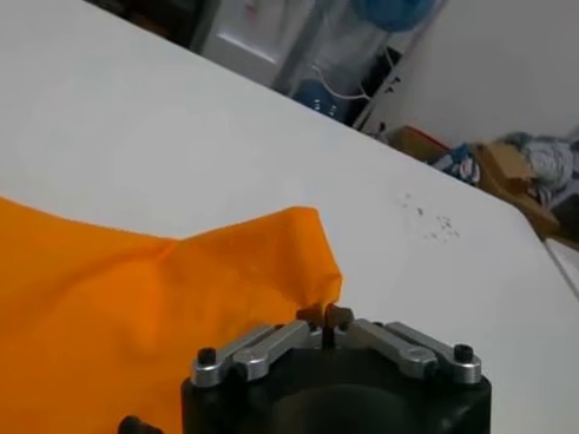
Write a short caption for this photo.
Robot gripper pinching orange cloth on a table

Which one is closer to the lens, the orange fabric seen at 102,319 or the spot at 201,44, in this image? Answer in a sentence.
That's the orange fabric seen at 102,319.

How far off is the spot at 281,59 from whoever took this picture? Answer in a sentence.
I'd estimate 1.515 m.

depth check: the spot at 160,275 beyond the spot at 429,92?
No.

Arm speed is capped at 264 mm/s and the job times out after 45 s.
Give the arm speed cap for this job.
264 mm/s

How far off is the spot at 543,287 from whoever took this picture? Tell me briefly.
0.604 m.

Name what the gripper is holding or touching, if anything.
The corner of an orange cloth

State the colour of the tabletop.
White

